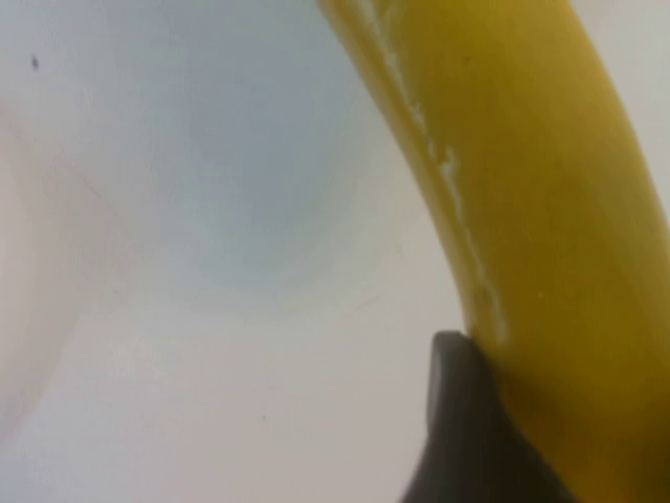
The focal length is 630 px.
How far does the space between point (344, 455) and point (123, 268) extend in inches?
4.21

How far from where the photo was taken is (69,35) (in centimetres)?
23.0

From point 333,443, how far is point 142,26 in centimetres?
16.4

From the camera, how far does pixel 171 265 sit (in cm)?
23.4

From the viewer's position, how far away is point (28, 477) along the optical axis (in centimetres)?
24.8

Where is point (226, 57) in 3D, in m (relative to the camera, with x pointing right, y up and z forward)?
(-0.037, 0.073, 0.224)

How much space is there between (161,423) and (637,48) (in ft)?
0.69

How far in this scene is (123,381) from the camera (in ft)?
0.79

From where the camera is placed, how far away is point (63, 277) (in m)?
0.24

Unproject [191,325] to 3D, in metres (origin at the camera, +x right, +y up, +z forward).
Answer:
(-0.052, -0.022, 0.235)

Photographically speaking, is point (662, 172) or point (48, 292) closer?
point (662, 172)

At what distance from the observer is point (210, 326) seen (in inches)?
9.22

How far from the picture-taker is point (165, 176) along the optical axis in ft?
0.76

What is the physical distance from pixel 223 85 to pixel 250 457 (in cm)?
13.6

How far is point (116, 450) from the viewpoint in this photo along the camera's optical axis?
24.3 cm

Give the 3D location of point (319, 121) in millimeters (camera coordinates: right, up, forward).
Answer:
(-5, 50, 223)

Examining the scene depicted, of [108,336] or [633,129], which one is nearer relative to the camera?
[633,129]

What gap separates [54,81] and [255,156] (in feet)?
0.26

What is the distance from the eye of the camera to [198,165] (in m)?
0.23

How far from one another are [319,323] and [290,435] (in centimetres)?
4.4
